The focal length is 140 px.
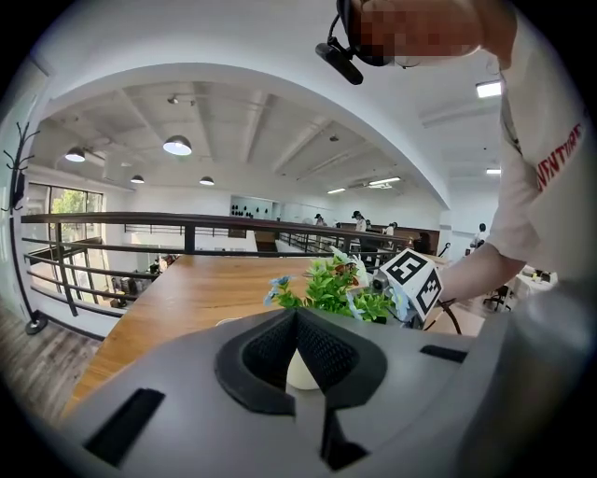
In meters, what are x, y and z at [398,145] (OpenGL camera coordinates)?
(1.374, 1.263, -1.431)

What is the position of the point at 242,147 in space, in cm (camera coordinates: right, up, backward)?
(-199.3, 338.3, -449.5)

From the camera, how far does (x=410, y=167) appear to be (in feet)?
5.729

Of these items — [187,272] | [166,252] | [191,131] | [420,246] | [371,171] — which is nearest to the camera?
[187,272]

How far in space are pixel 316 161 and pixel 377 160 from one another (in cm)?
216.5

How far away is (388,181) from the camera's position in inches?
167.35

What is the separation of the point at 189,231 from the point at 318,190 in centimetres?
635.4

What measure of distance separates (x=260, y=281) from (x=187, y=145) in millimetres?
2780

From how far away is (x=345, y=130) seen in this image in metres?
2.978

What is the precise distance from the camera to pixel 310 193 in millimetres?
6393

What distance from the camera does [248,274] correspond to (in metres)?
0.547

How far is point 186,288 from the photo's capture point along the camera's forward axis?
361 millimetres

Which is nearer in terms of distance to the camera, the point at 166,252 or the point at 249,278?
the point at 249,278

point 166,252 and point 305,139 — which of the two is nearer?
point 166,252

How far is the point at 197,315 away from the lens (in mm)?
270

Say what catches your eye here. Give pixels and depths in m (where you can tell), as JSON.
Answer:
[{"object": "dark railing", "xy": [187, 225], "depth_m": 0.736}, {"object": "flower", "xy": [331, 285]}]

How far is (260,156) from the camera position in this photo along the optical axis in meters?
5.070

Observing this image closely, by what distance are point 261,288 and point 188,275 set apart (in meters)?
0.283
